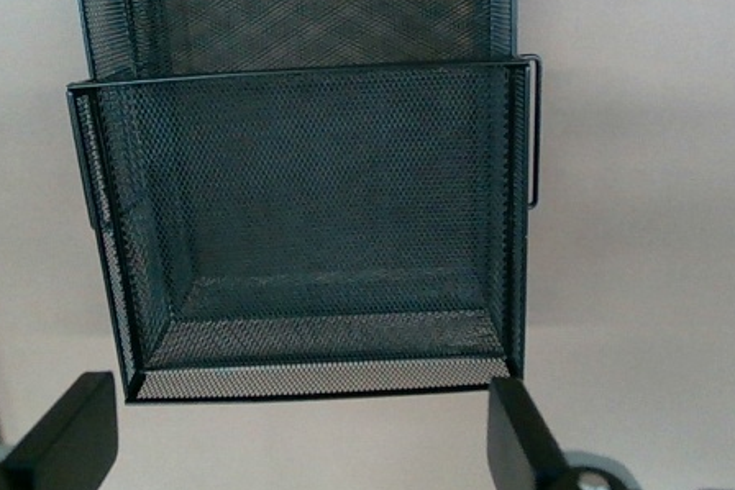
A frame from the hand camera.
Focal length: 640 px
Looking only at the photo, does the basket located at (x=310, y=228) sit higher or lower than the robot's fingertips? higher
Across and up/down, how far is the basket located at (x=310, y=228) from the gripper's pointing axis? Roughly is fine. left by 2 cm, then down by 4 cm
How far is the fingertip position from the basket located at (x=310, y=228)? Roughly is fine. 35 cm
